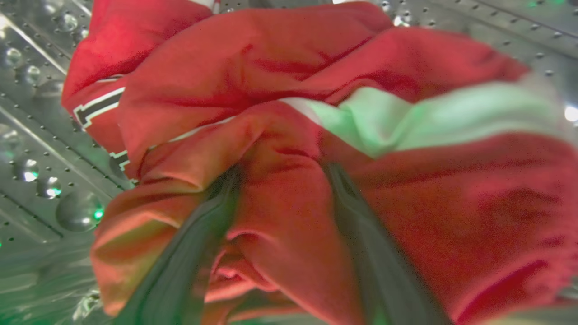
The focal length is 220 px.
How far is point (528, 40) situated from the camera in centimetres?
22.4
